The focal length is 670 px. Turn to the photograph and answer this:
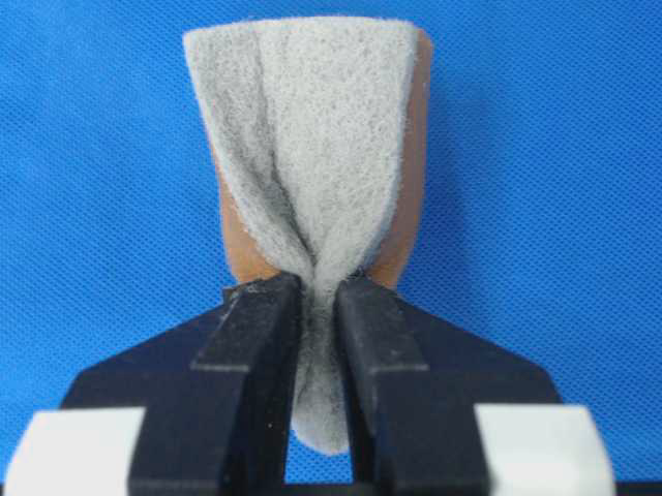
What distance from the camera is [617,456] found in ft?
0.622

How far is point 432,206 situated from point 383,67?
5.1 cm

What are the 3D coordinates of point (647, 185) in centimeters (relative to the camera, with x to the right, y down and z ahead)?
(9.3, -2.1, 19.5)

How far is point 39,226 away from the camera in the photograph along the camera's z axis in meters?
0.188

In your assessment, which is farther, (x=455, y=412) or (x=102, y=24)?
(x=102, y=24)

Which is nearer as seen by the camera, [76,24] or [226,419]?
[226,419]

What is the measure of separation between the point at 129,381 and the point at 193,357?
1.0 centimetres

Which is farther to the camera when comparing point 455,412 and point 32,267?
point 32,267

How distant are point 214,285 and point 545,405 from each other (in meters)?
0.125

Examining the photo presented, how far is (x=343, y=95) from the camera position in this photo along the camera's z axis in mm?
155

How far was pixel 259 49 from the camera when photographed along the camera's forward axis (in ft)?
0.515

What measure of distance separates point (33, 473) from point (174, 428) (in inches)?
0.57

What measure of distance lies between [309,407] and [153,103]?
0.317 ft

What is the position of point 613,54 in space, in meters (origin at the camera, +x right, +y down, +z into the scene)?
(0.085, -0.060, 0.198)

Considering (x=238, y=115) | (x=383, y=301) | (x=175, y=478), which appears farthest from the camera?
(x=238, y=115)

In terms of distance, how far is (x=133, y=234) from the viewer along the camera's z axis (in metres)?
0.189

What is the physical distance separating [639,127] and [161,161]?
0.139 metres

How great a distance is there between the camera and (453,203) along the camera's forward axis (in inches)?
7.57

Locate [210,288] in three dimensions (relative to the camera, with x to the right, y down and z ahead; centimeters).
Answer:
(-3.3, 0.9, 18.9)

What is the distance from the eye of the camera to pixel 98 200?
0.619ft

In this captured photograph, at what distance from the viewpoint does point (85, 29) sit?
7.57 inches

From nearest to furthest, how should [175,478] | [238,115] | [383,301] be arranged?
1. [175,478]
2. [383,301]
3. [238,115]

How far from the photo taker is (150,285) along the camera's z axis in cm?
18.8
